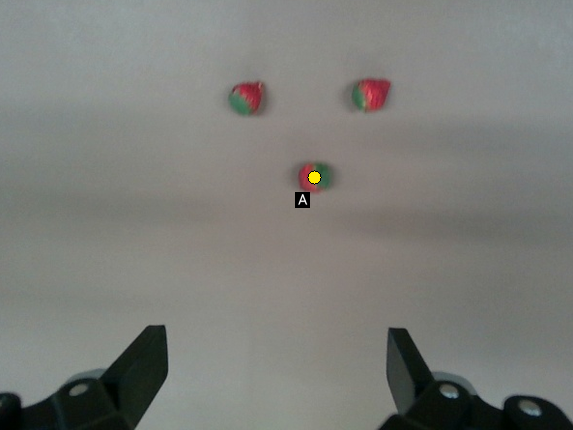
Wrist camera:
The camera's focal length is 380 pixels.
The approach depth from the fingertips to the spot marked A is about 22.6 centimetres.
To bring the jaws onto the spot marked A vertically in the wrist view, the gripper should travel 5.7 centimetres up.
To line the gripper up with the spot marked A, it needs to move 2.2 centimetres to the right.
